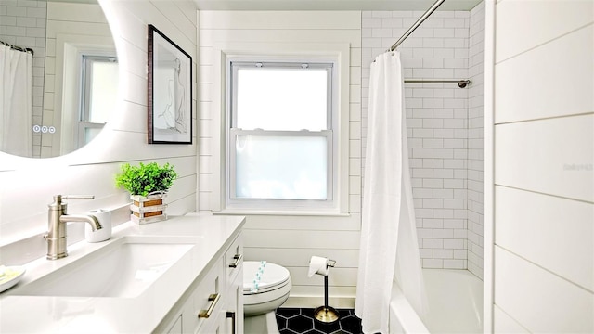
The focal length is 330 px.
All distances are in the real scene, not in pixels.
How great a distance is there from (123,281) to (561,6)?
4.83 ft

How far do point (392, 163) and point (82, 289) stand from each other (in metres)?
1.67

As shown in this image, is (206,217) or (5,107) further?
(206,217)

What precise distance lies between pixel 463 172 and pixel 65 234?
2.60 meters

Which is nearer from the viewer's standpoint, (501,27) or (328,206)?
(501,27)

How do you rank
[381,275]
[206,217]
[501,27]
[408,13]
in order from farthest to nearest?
[408,13]
[381,275]
[206,217]
[501,27]

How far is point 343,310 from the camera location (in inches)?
101

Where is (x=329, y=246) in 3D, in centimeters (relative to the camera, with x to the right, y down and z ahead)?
(25, 63, 263)

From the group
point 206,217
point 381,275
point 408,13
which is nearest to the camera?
point 206,217

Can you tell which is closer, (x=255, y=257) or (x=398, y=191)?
(x=398, y=191)

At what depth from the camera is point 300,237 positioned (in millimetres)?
2639

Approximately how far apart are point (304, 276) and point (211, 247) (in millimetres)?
1581

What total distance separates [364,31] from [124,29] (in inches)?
68.3

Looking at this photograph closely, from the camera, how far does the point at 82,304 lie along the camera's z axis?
73 centimetres

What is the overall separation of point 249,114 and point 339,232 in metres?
1.22

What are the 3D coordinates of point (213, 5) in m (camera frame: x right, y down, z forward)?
(-0.63, -1.24, 2.52)

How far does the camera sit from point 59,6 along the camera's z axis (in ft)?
3.83

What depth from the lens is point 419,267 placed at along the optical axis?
2.04 metres

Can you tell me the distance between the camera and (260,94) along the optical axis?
2.75 metres

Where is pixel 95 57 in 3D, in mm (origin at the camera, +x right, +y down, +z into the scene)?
(-846, -457, 1384)

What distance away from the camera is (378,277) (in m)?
2.13

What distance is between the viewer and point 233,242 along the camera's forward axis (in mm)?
1511

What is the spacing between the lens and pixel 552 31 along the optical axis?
2.15 feet
